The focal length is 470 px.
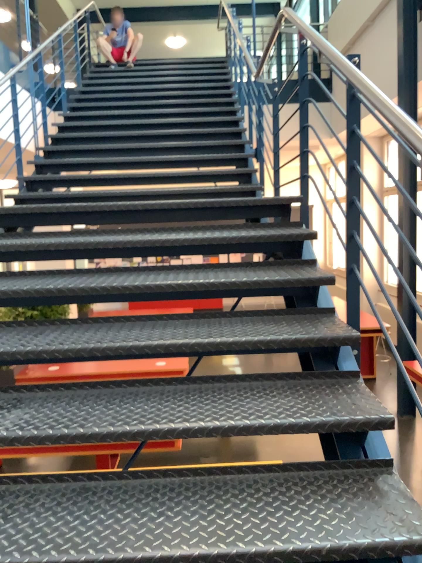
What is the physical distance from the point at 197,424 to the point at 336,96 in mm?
1528

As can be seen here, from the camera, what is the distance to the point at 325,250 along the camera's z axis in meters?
2.33

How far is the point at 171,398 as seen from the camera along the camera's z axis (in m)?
1.55

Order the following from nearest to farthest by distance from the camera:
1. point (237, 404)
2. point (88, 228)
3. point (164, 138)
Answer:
point (237, 404) → point (88, 228) → point (164, 138)

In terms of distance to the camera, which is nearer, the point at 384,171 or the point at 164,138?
the point at 384,171

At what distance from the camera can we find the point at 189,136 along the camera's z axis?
4.91 m

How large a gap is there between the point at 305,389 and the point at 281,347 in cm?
19

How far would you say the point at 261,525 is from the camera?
117cm

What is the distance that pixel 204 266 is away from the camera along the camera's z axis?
7.27 feet

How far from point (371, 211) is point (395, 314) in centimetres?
41

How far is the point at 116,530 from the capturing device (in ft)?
3.84

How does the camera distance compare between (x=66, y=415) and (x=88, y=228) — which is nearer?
(x=66, y=415)

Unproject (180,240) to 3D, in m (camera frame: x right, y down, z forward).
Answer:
(-0.15, -0.18, 2.39)

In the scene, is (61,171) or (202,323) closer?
(202,323)

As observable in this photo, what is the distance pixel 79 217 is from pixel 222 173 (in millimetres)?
2037

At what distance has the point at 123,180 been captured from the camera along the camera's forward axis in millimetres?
4227

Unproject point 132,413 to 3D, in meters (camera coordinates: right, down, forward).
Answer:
(-0.24, 0.42, 1.45)

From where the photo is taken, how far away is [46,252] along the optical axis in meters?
2.27

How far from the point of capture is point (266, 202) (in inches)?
105

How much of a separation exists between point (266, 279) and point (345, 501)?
39.9 inches

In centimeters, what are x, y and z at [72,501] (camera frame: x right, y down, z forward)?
(-38, 62, 129)

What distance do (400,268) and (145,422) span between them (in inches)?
34.6

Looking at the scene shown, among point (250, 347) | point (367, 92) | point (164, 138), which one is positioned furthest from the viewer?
point (164, 138)
